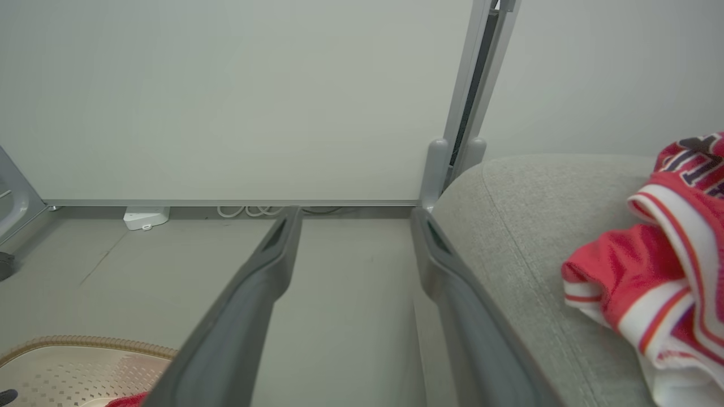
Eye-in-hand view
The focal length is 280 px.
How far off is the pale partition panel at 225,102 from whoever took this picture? The pale partition panel at 225,102 appears at a camera distance of 19.9 inches.
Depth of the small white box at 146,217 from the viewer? Judging by eye, the small white box at 146,217 is 26.3 inches from the camera.
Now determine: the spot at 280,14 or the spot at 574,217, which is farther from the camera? Comparing the spot at 574,217 and the spot at 280,14, the more distant object is the spot at 280,14.
